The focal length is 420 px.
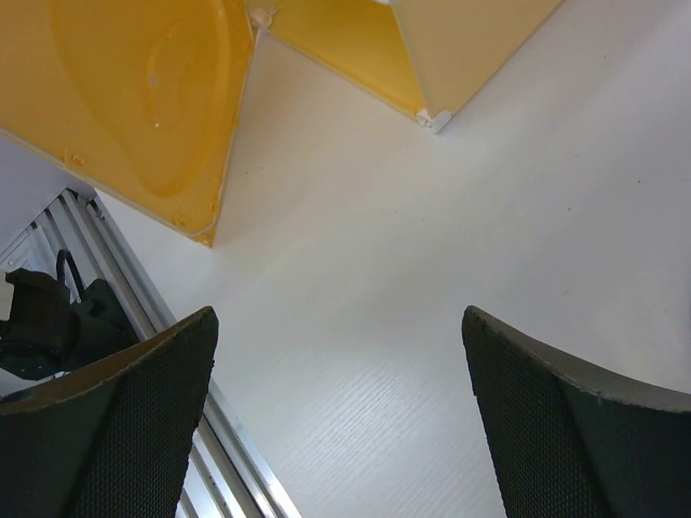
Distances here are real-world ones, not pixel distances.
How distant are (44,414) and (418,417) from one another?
12.30 inches

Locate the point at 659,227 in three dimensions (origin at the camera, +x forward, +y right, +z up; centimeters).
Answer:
(32.5, 24.6, 2.6)

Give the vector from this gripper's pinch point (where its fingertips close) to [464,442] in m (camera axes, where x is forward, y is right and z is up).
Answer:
(0.171, 0.095, -0.119)

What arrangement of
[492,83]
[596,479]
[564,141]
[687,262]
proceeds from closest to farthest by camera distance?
[596,479]
[687,262]
[564,141]
[492,83]

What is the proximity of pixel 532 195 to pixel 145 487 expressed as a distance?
0.367m

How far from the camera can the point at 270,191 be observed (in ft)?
1.611

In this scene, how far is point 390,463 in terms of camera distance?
33.4cm

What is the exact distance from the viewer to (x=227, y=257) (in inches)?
18.82

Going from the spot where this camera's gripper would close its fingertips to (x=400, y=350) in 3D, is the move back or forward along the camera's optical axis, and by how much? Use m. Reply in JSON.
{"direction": "forward", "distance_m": 0.216}

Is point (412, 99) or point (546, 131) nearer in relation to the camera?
point (546, 131)

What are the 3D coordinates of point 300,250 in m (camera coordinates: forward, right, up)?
(0.444, -0.045, 0.010)

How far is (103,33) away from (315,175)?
0.780 ft

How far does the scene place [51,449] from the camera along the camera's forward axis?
6.5 cm

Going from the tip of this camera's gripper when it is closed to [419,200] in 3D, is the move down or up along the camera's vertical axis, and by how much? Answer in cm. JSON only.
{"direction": "up", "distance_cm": 7.9}

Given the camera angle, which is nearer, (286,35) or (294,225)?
(294,225)

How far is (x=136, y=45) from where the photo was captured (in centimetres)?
41.5

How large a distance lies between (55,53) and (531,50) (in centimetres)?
44.0

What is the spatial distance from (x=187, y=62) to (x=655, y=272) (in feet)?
1.671

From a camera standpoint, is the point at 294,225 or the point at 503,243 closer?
the point at 503,243

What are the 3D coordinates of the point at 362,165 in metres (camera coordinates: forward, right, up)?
(0.456, 0.020, 0.102)

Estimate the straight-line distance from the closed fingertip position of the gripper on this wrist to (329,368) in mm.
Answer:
247

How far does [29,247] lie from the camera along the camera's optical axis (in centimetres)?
63.3

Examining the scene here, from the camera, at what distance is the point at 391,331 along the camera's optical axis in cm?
37.4

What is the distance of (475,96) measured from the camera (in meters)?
0.435

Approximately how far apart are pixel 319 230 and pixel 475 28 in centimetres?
23.9

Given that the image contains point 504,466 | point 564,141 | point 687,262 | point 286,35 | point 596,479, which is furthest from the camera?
point 286,35

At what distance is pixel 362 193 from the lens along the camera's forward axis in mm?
442
